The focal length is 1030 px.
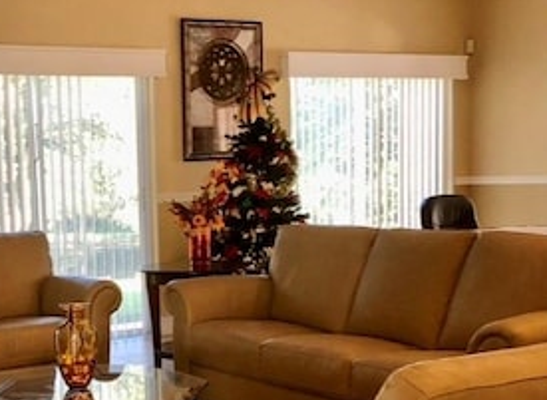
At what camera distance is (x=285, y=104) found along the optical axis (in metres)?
8.20

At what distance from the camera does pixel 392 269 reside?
466 centimetres

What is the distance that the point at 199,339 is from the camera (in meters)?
4.93

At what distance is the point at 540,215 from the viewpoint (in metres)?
8.88

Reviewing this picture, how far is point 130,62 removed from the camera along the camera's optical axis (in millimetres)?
7244

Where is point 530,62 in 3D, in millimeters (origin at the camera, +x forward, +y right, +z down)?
(8894, 2060, -1097)

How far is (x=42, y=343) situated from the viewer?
16.5 feet

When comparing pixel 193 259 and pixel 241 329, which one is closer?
pixel 241 329

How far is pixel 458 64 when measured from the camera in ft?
30.2

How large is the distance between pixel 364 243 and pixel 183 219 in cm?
185

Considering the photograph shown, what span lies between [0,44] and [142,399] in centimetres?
370

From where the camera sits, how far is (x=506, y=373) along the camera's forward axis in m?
1.67

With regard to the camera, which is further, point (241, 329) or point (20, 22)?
point (20, 22)

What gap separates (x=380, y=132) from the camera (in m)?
8.85

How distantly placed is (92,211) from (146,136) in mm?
687

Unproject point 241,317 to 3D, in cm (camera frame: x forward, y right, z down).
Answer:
(518, -16, 59)

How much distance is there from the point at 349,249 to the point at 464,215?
8.98 ft

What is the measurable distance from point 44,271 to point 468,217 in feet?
10.7

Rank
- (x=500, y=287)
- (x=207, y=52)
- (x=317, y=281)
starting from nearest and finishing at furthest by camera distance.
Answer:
(x=500, y=287)
(x=317, y=281)
(x=207, y=52)

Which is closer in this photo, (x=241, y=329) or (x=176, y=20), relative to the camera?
(x=241, y=329)

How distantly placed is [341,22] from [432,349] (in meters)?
4.61

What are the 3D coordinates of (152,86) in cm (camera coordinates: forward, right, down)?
(742, -87, -81)

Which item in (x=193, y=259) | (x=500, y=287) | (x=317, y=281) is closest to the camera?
(x=500, y=287)
